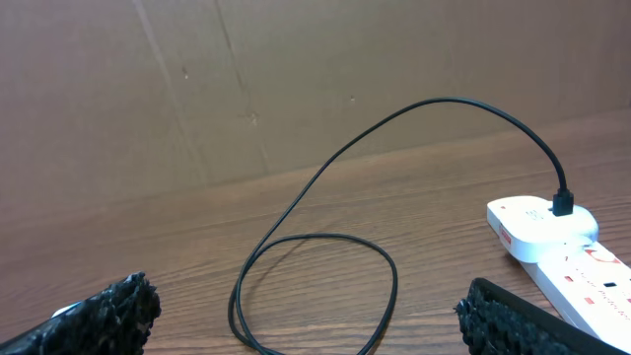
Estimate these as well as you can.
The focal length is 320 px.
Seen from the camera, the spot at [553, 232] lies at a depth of 26.6 cm.
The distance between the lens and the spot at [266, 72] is 57.2 cm.
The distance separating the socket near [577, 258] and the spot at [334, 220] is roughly 26.7 cm.
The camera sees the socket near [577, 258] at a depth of 26.5 cm.
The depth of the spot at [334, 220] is 45.2 cm.
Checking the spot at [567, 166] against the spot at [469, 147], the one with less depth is the spot at [567, 166].
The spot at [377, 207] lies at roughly 45.3 cm from the camera.
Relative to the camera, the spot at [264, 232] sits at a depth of 47.1 cm.
